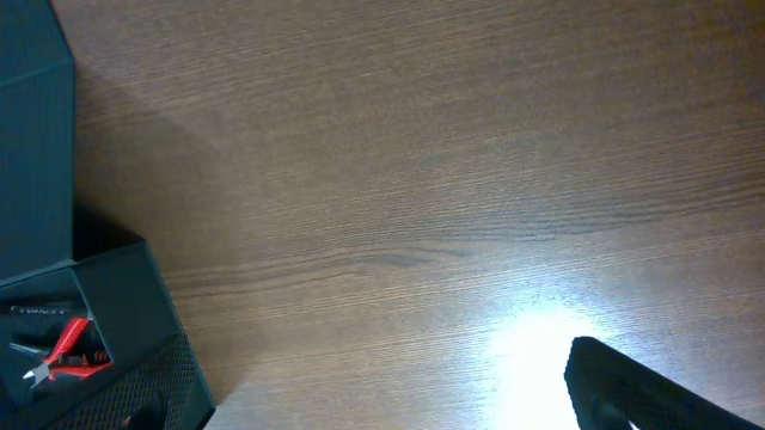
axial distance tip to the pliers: 19 centimeters.
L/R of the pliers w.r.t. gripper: Left.
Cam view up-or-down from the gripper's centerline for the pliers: Down.
